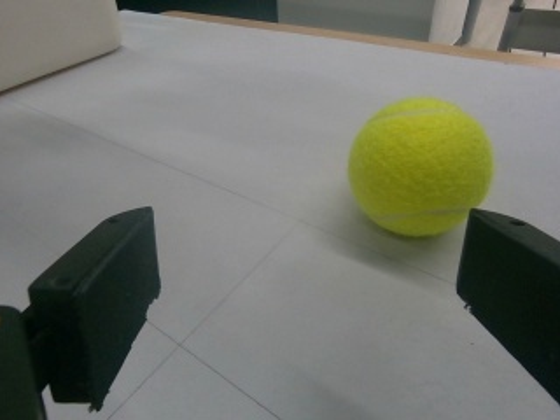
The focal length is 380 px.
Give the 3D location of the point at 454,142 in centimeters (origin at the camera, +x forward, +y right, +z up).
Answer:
(16.0, 7.3, 2.8)

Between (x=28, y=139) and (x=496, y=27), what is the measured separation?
2.150m

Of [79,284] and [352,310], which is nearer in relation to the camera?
[79,284]

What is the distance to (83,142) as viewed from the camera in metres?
0.292

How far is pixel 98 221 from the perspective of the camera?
221 mm

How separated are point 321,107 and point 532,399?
246 mm

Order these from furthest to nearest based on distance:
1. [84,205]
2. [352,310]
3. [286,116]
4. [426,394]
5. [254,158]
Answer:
1. [286,116]
2. [254,158]
3. [84,205]
4. [352,310]
5. [426,394]

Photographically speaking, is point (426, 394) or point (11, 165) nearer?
point (426, 394)

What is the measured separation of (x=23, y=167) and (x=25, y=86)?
16.7 centimetres

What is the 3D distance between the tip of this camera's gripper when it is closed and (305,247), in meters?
0.087

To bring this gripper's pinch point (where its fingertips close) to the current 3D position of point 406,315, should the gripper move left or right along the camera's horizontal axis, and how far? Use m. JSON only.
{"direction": "right", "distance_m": 0.048}

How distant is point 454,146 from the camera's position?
0.524ft

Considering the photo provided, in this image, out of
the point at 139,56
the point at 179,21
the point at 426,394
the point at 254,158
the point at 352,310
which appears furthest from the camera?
the point at 179,21

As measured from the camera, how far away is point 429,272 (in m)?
0.182

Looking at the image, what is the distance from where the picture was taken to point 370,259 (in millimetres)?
190

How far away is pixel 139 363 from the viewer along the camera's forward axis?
0.153 meters

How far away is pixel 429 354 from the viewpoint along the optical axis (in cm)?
15.1

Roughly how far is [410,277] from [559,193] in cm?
11.6

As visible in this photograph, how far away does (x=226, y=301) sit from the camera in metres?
0.174

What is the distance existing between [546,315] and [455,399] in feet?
0.270

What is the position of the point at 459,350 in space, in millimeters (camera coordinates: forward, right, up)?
(151, 71, -56)

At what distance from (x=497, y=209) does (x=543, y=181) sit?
0.145 ft

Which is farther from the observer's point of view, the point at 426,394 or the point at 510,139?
the point at 510,139

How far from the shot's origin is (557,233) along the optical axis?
19.7cm

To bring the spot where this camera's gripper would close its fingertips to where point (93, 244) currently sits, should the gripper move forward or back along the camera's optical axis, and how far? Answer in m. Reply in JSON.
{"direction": "back", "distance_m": 0.035}

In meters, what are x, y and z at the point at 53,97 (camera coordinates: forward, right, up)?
(0.361, -0.219, 0.109)

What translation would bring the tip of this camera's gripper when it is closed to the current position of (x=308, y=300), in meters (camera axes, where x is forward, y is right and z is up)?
(0.061, 0.007, -0.035)
